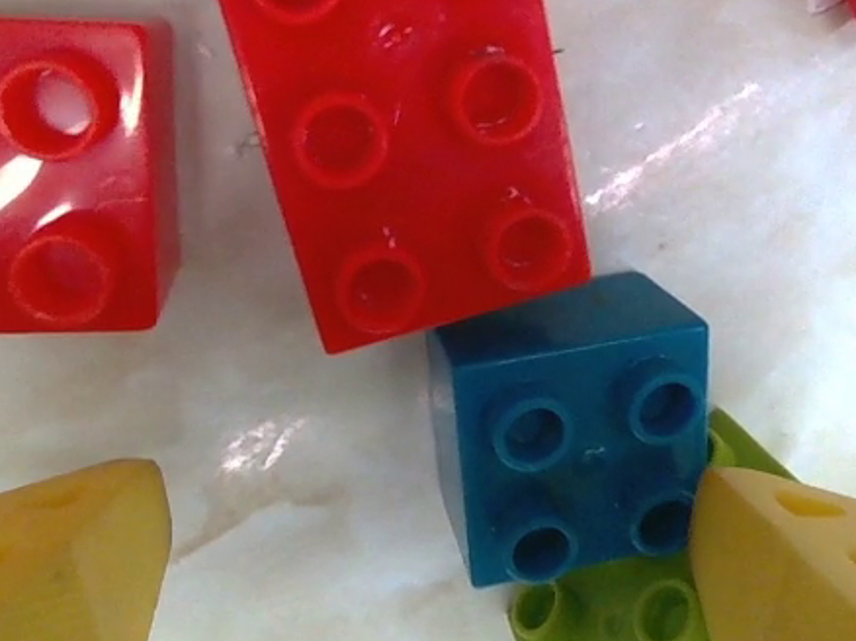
If the small blue lego at (571, 423) and the long red lego at (370, 22) swapped places, which one would move rightward in the picture, the small blue lego at (571, 423) or the long red lego at (370, 22)? Format: JSON
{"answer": "the long red lego"}
When handing tools across in bottom-to-top image order, which of the small blue lego at (571, 423) or the lime lego at (624, 628) passes over first? Format: JSON
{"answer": "the lime lego"}
Suppose I rotate this shot 90° clockwise to make it portrait. Will the long red lego at (370, 22) sit higher or lower in the frame than the lime lego at (624, 628)? Format: JSON
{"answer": "higher"}
